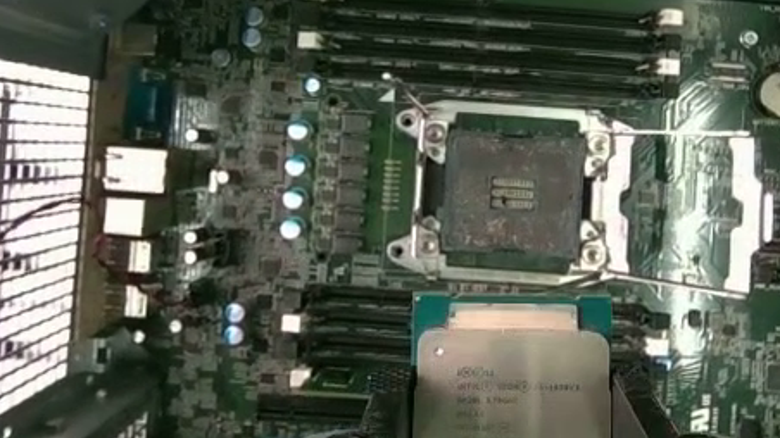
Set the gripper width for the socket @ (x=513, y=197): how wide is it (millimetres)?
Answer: 86 mm
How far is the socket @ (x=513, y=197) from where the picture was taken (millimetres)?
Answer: 292 mm
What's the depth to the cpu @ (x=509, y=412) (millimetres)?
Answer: 148 mm
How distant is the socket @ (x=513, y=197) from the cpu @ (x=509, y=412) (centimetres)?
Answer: 15 cm
